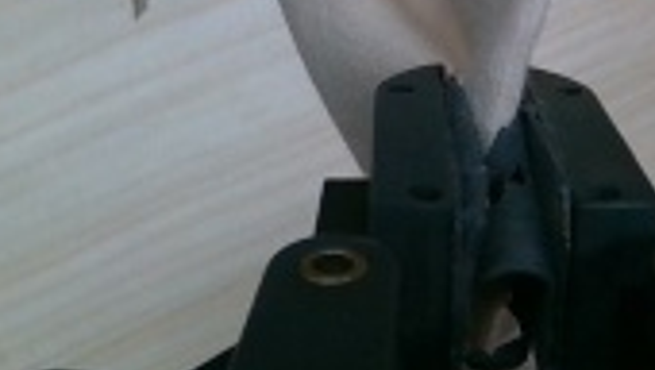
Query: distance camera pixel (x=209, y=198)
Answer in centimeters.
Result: Estimated at 24.7 cm.
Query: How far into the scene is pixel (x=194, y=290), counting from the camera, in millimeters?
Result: The camera is 244 mm from pixel (x=194, y=290).
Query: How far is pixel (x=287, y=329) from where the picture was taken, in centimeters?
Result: Pixel (x=287, y=329) sits about 6.7 cm away.
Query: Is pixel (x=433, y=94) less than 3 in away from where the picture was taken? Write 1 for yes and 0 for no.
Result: 0
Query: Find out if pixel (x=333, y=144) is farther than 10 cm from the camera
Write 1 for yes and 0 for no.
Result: 1
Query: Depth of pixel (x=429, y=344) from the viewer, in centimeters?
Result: That's 8.1 cm.
